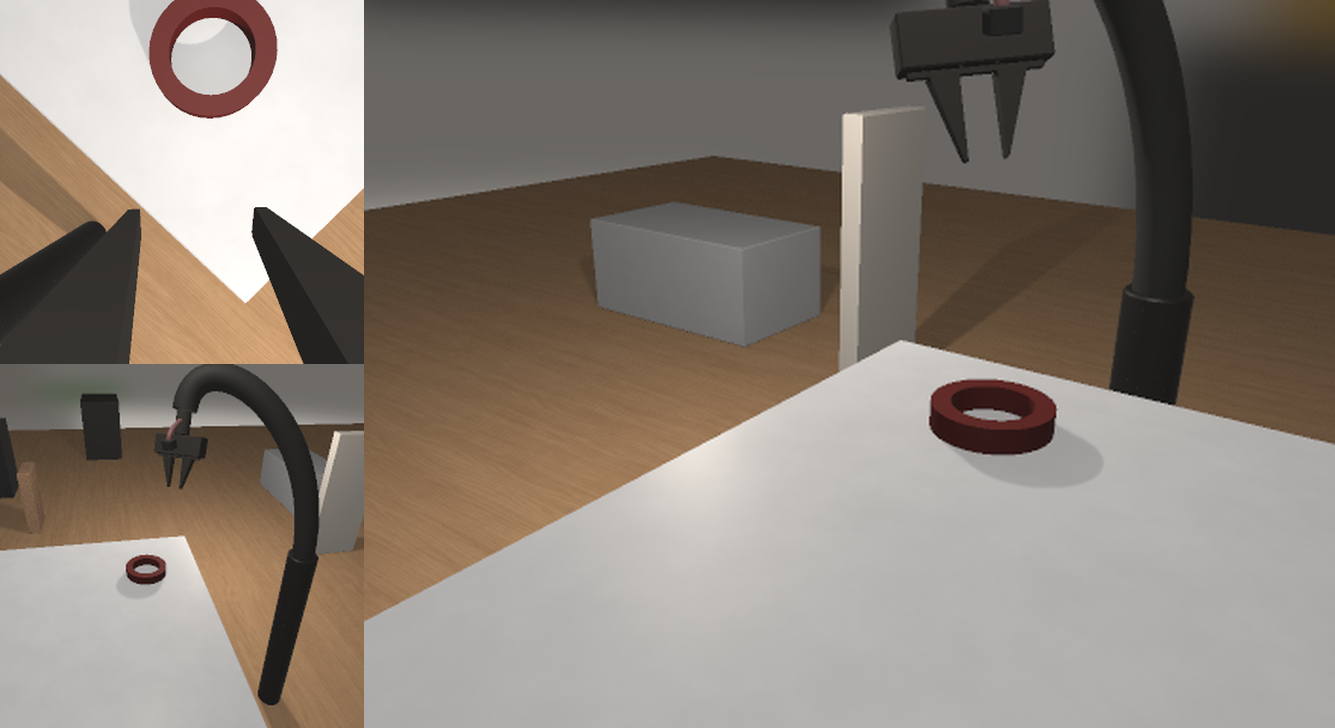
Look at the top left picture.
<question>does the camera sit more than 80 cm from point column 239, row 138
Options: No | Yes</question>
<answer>No</answer>
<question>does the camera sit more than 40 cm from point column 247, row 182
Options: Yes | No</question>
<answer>No</answer>
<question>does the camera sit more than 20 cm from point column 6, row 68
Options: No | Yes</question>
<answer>Yes</answer>
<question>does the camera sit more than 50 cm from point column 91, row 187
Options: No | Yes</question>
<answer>Yes</answer>
